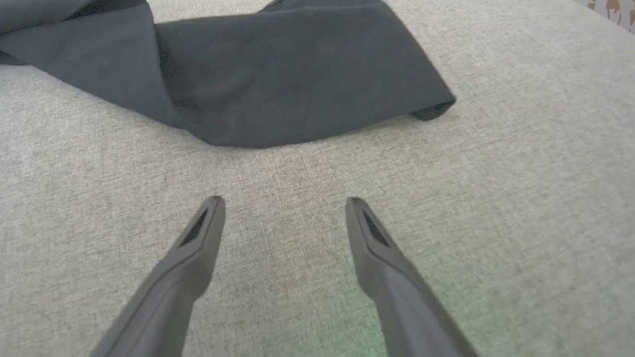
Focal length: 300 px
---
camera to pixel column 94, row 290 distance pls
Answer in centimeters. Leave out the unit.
10.1
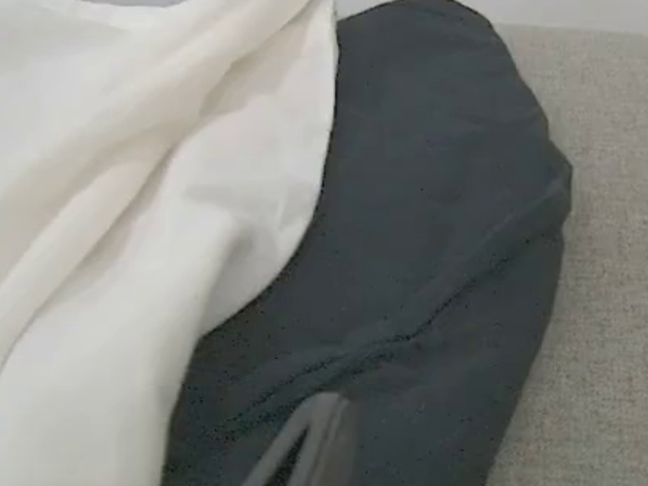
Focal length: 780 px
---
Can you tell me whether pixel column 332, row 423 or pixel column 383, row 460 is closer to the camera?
pixel column 332, row 423
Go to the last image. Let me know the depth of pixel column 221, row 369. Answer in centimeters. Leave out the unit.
17.9
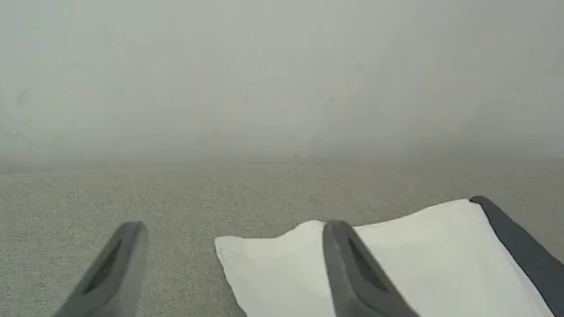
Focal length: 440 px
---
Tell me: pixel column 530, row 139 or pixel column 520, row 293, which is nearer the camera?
pixel column 520, row 293
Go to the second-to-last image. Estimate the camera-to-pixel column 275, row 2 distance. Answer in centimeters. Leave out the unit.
29.7
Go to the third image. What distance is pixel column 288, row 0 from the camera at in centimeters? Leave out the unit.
40.4
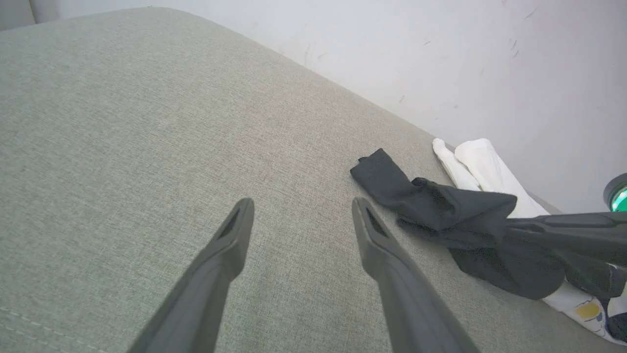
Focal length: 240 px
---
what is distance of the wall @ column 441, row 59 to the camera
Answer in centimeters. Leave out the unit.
53.5
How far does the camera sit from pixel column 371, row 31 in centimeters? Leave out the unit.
53.2
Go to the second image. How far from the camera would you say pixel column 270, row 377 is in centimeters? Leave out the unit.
17.1
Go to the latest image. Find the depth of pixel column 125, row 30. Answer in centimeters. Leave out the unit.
29.5
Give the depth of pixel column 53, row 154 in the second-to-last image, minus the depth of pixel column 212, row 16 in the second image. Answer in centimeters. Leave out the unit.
16.6
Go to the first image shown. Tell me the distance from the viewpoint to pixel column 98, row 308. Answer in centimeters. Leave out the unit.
9.9
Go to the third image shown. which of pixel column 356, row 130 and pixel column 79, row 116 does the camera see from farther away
pixel column 356, row 130
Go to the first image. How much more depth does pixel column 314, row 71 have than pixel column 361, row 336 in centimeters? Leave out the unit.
3.7
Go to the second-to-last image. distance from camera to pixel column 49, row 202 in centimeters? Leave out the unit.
32.3
